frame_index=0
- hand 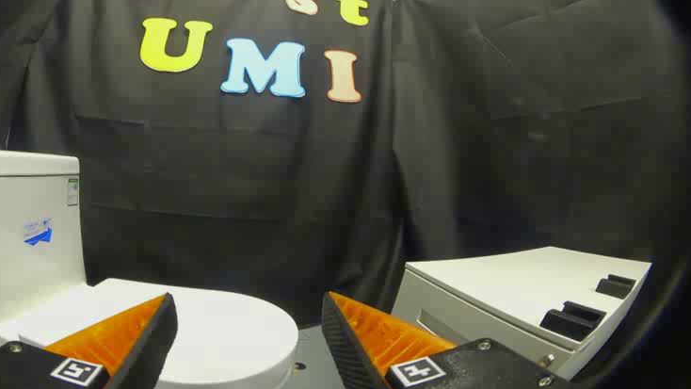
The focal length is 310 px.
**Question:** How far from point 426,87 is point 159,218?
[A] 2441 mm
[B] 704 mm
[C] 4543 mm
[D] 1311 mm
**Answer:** D

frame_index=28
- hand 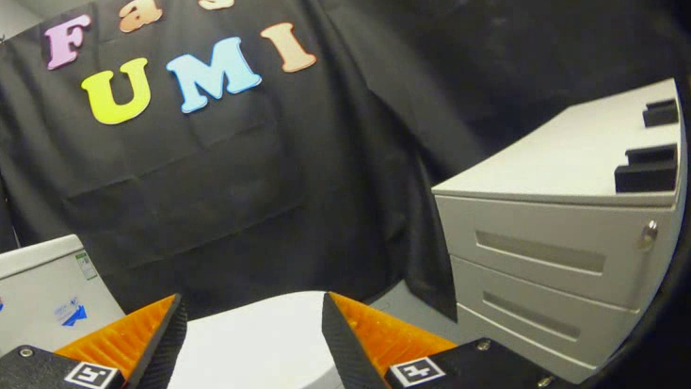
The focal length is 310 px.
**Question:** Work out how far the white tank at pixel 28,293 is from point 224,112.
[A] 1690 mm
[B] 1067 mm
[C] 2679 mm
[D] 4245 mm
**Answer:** B

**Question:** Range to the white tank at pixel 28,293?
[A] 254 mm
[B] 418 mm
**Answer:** A

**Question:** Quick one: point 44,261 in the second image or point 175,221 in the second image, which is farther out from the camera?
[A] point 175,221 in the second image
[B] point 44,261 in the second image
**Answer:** A

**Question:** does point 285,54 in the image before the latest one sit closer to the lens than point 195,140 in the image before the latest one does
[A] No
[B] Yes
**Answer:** A

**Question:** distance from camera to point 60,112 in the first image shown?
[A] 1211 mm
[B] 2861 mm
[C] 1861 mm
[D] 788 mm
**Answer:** D

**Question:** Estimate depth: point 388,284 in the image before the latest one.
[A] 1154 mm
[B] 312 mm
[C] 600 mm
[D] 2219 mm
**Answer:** A

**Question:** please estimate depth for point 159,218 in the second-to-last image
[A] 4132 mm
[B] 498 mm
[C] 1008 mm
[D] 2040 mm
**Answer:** C

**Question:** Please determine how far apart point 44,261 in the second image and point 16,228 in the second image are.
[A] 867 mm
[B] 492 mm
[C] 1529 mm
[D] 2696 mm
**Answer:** A

